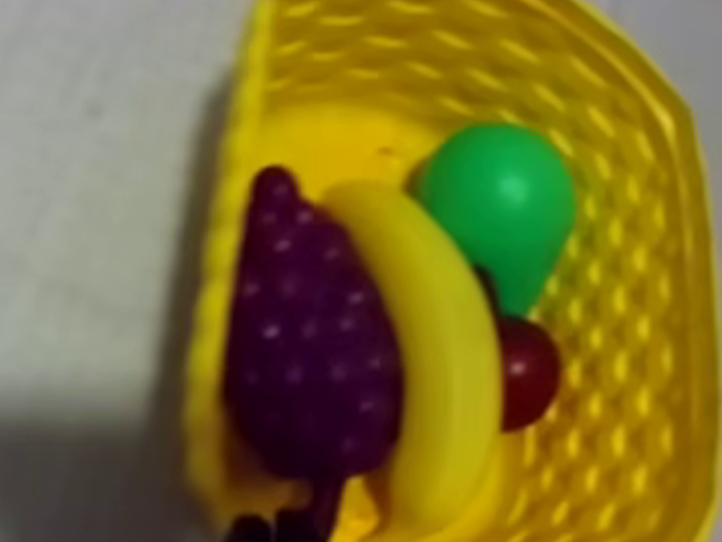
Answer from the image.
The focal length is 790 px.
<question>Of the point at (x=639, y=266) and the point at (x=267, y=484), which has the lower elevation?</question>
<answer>point at (x=267, y=484)</answer>
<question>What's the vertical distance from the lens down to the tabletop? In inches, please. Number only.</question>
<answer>10.7</answer>
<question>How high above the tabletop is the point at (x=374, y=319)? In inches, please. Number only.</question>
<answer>1.7</answer>
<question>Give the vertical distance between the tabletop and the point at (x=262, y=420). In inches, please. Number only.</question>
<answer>1.4</answer>
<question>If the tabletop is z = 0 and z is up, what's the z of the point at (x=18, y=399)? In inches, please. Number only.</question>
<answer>0.0</answer>
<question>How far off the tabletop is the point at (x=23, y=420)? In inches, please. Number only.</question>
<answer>0.0</answer>
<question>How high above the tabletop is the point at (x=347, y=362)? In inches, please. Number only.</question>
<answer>1.9</answer>
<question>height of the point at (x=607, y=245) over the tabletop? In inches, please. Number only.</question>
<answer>2.0</answer>
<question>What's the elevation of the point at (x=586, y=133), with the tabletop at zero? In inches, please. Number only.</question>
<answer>2.2</answer>
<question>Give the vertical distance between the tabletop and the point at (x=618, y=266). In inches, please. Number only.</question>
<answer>2.1</answer>
